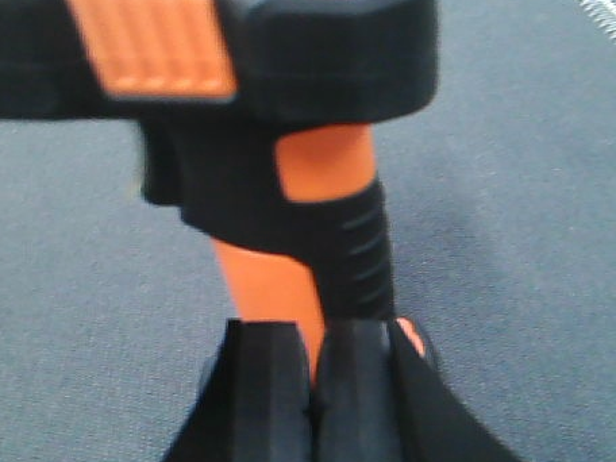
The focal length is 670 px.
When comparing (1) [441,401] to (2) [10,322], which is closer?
(1) [441,401]

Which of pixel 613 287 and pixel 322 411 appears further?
pixel 613 287

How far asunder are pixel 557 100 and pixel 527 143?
0.040m

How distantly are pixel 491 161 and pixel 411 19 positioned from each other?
20.8 centimetres

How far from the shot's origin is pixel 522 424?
21.6cm

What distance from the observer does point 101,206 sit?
33.6 cm

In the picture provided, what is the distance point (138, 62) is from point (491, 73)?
292mm

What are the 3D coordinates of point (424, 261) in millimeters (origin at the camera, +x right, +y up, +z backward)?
(48, -12, -273)

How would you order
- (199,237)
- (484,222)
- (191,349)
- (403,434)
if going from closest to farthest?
1. (403,434)
2. (191,349)
3. (484,222)
4. (199,237)

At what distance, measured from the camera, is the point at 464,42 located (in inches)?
15.51

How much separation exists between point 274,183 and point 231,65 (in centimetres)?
4.0

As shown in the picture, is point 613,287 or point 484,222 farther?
point 484,222

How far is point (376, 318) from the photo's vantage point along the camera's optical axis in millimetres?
189

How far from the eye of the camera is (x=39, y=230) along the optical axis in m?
0.331

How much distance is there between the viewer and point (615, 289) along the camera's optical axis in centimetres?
24.6

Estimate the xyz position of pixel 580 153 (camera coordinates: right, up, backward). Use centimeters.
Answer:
(12.5, 3.6, -30.3)

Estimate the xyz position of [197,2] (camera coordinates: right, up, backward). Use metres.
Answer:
(-0.018, 0.037, -0.106)

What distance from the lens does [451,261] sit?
0.887ft

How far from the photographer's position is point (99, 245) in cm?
31.5

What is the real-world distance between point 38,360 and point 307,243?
6.25 inches

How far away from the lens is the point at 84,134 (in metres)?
0.391

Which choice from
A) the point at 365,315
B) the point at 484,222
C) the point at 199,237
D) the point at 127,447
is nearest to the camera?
the point at 365,315

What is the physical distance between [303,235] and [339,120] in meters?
0.045
